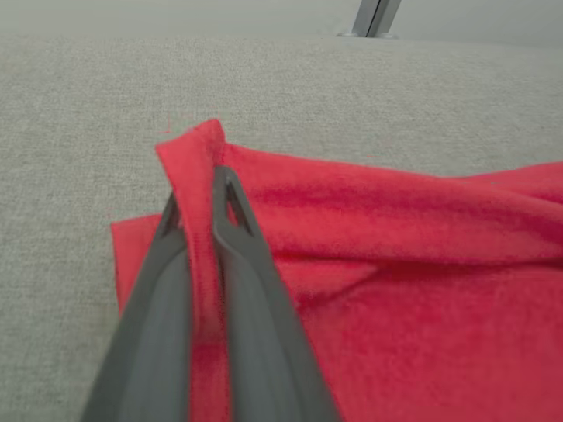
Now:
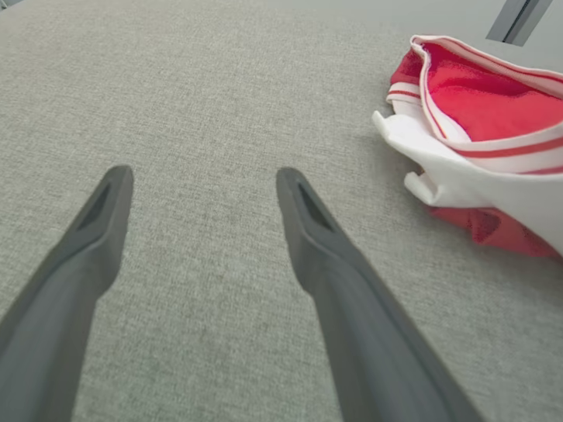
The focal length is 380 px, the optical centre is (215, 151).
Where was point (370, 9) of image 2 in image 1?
[235, 3]
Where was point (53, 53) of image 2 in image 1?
out of view
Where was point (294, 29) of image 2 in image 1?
[119, 95]
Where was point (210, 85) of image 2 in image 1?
out of view
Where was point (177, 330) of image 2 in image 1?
out of view
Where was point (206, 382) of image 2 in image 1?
out of view
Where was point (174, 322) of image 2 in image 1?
out of view
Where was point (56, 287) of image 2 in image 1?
moved
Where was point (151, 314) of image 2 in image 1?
out of view
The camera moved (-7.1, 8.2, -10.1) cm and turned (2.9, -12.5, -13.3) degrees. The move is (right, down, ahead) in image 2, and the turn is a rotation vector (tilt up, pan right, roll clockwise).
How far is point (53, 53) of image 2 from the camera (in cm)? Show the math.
In image 1: out of view, so can't triangulate
Depth by eye ≈ 28.5 cm
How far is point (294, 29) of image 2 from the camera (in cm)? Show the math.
In image 1: (119, 95)
Lens distortion: small
Corrected for the turn = (119, 95) rotated by (-2.9, 12.5, 13.3) degrees = (216, 105)
Disparity in x = 216 - 294 = -78 px
Pixels from centre = 216 - 215 = 1 px
Depth = (focal length · move right - pixels from centre · move ahead) / disparity = (380 · (-7.1) - 1 · (-10.1)) / (-78) = (-2698 - (-10.1)) / (-78) = -2687.9 / (-78) = 34.5 cm
